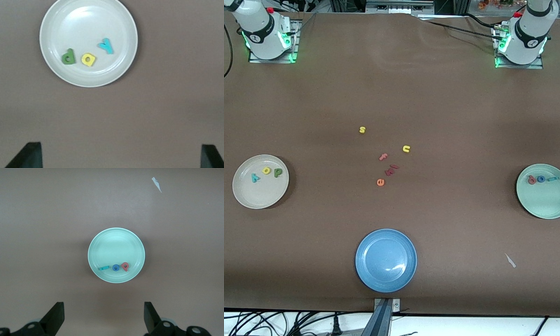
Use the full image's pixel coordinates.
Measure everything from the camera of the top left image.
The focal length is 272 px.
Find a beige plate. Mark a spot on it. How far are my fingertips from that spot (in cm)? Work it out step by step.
Where the fingertips would meet: at (123, 150), depth ≈ 16.4 cm
Beige plate: at (87, 15), depth ≈ 56.6 cm
Forward = object depth − fingertip depth = 56.6 − 16.4 = 40.2 cm
Right of the fingertips ≈ -10.2 cm
Down from the fingertips ≈ -13.6 cm
Straight-line distance = √(forward² + right² + down²) = √(40.2² + (-10.2)² + (-13.6)²) = 43.6 cm
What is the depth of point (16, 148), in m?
0.609
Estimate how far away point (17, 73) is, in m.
0.585
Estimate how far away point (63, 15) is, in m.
0.563
